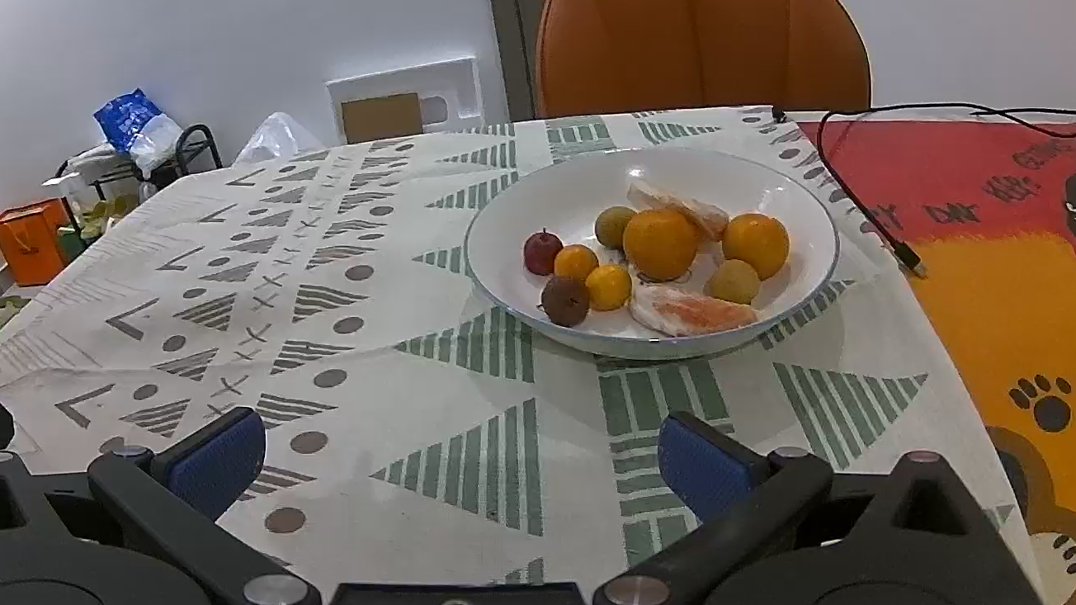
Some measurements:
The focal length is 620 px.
**From this view, does the large orange at (663,240) appear narrower than 0.8 in?
A. No B. Yes**
A

**Which direction in the image, down or up, should the white plate at (562,200) be moved toward the dark brownish fruit at (566,300)?
A. down B. up**
A

**Measured from the camera's view, what's the offset of the dark brownish fruit at (566,300) from the large orange at (663,240) in left/right, up/down and forward/back?
A. left by 2.2 in, down by 1.2 in and back by 0.5 in B. right by 2.2 in, up by 1.2 in and back by 0.5 in C. left by 2.2 in, up by 1.2 in and back by 0.5 in D. right by 2.2 in, down by 1.2 in and back by 0.5 in**
A

